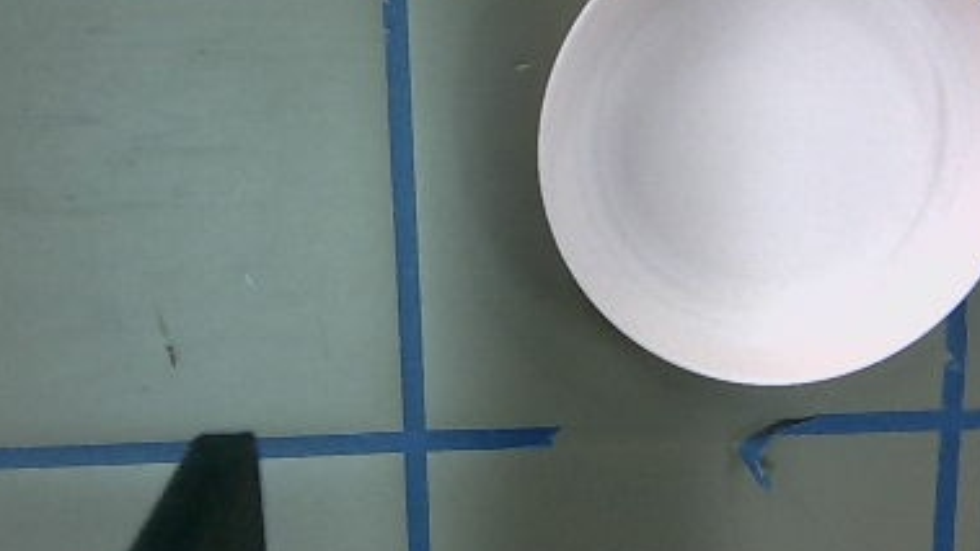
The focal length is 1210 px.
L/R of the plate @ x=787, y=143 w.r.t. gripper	Right.
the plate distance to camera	50 cm.
